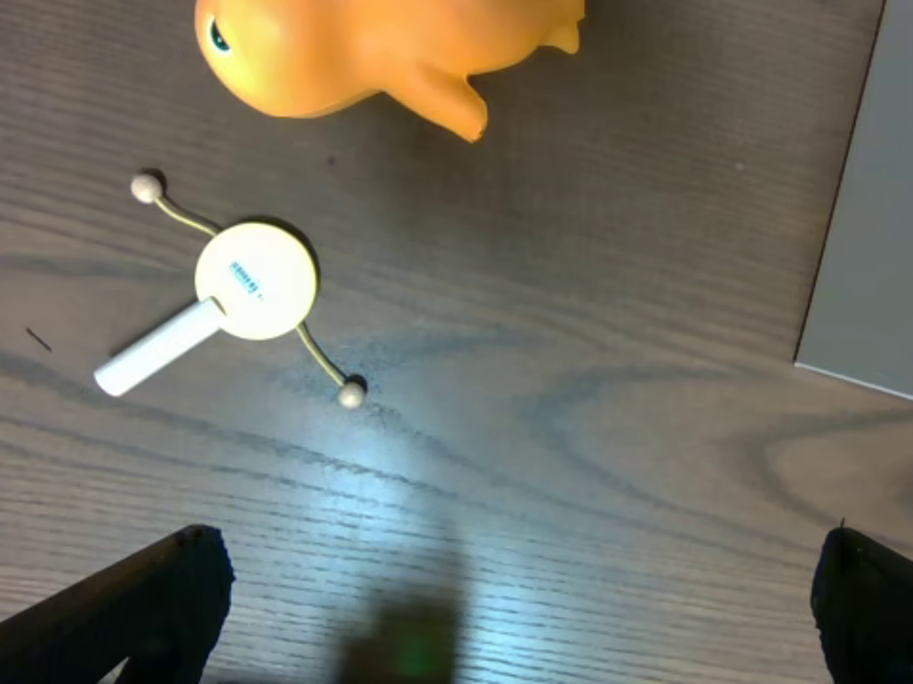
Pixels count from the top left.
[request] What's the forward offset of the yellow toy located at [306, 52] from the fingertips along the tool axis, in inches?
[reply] 6.3in
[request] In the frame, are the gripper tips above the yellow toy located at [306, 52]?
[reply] No
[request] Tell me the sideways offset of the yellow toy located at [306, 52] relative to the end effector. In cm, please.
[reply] Left: 7.0cm
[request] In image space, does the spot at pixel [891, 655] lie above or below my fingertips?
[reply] Below
